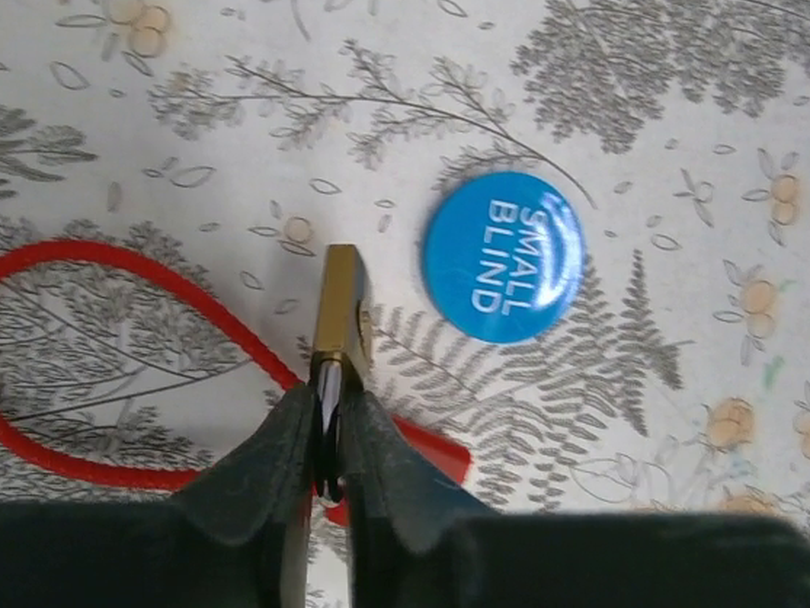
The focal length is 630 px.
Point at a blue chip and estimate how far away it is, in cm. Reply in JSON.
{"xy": [505, 242], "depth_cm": 18.2}
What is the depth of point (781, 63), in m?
0.200
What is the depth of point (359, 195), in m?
0.177
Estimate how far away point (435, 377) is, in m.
0.188
